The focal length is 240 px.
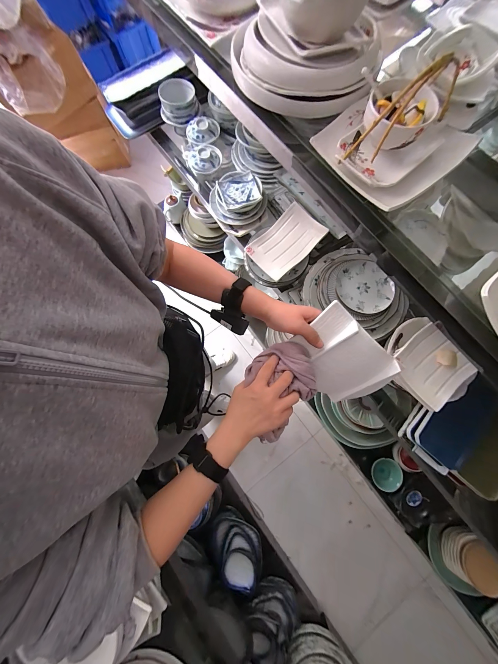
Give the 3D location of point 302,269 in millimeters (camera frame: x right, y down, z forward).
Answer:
(170, -200, 756)

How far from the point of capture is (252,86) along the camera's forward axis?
0.510m

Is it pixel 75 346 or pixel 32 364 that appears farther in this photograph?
pixel 75 346

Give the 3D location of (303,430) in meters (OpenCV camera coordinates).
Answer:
(0.311, 0.558, 1.341)

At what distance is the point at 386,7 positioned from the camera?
54.6cm

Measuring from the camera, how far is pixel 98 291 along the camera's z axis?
0.223m

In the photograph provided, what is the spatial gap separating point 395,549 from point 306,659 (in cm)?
60.0

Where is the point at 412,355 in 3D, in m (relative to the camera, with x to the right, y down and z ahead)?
(0.390, 0.057, 0.565)

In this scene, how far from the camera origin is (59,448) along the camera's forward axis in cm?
18.7

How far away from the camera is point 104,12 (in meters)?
1.493

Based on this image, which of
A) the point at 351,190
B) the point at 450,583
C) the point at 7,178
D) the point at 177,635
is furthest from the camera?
the point at 450,583

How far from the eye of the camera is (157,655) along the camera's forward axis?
1.978 ft

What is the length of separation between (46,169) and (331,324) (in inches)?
14.39

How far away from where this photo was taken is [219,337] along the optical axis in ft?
4.679

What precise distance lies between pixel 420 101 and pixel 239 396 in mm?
586

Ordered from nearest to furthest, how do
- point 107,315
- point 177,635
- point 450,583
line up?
point 107,315 → point 177,635 → point 450,583

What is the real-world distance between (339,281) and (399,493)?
43.17 inches

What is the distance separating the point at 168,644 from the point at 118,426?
2.739ft

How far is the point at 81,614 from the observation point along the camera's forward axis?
0.212 m

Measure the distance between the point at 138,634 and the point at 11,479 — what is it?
626 mm

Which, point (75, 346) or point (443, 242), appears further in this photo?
point (443, 242)

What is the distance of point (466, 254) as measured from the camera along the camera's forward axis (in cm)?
76.3

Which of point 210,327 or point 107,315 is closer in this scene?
point 107,315
